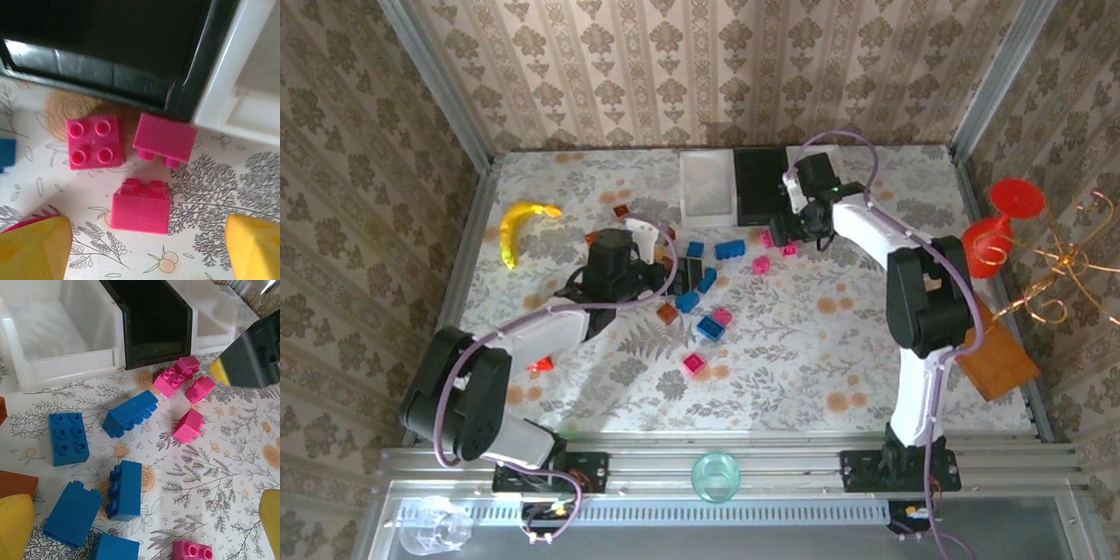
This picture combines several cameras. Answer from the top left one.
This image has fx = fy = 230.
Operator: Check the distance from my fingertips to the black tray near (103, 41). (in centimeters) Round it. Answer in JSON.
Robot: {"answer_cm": 12}
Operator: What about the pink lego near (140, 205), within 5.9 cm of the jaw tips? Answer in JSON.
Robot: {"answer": true}
